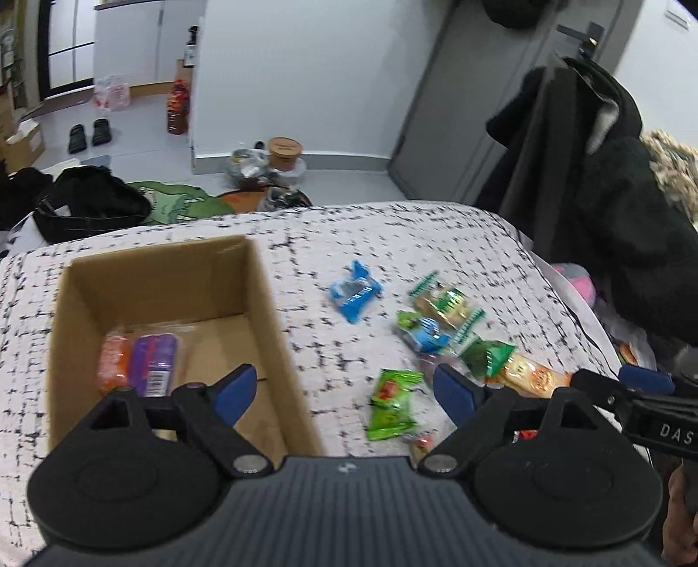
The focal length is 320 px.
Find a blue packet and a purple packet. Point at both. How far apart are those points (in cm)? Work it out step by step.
Blue packet: pixel (352, 294), depth ~ 32.0 cm
Purple packet: pixel (153, 353), depth ~ 22.0 cm
Gap across the image ~ 16.5 cm
Depth gap = 32.0 - 22.0 = 10.0 cm
Distance = sqrt(gap across the image**2 + depth gap**2) = sqrt(16.5**2 + 10.0**2) = 19.3 cm
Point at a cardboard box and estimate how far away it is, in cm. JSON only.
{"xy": [212, 284], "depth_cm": 24.9}
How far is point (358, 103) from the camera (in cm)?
122.4
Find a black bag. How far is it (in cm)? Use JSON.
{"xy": [103, 205], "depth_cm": 73.5}
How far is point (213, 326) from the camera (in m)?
0.28
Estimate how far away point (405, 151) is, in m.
1.41
